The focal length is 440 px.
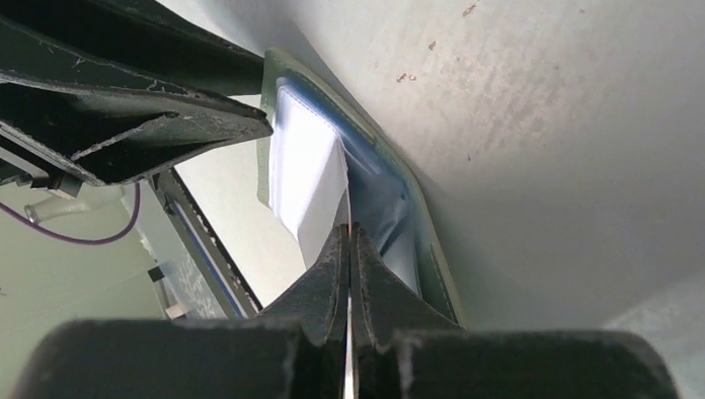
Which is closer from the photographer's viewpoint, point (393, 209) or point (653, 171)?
point (653, 171)

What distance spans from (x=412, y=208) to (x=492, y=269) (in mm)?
31

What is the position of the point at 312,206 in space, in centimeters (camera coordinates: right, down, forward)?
(-1.7, 0.3, 18.9)

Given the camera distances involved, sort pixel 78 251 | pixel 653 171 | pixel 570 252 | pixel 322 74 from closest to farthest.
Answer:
1. pixel 653 171
2. pixel 570 252
3. pixel 322 74
4. pixel 78 251

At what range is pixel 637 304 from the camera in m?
0.10

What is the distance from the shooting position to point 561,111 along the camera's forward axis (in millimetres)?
94

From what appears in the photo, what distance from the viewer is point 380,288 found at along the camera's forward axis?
9.2 centimetres

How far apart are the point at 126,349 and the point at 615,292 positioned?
0.10 meters

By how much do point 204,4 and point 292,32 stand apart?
0.282 feet

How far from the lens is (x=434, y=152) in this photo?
0.431 ft

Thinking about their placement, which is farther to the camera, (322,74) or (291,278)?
(291,278)

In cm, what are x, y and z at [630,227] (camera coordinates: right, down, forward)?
(5.9, 0.6, 9.2)

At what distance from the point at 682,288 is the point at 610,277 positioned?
14mm

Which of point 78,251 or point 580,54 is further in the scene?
point 78,251

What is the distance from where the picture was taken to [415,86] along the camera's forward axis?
126 mm

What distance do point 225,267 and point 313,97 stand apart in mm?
298

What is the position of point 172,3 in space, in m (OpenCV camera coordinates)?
(-0.108, -0.118, 0.258)

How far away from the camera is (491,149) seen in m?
0.11

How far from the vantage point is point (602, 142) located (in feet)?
0.29

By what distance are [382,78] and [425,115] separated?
0.066 feet

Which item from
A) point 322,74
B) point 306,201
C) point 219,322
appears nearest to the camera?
point 219,322

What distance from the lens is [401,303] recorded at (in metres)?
0.08

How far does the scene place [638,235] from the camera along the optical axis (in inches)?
3.61
